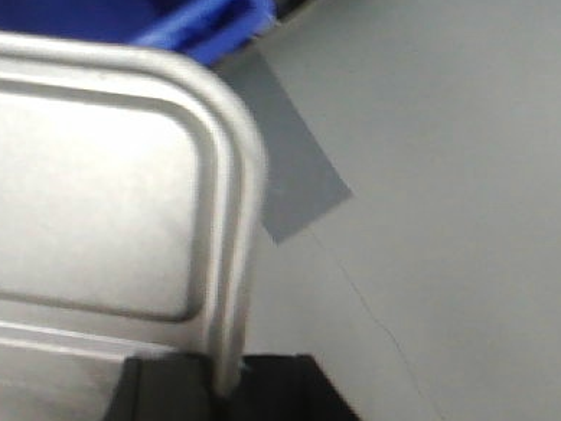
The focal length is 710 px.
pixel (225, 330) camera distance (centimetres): 12
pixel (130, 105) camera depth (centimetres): 12
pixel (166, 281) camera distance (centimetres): 12
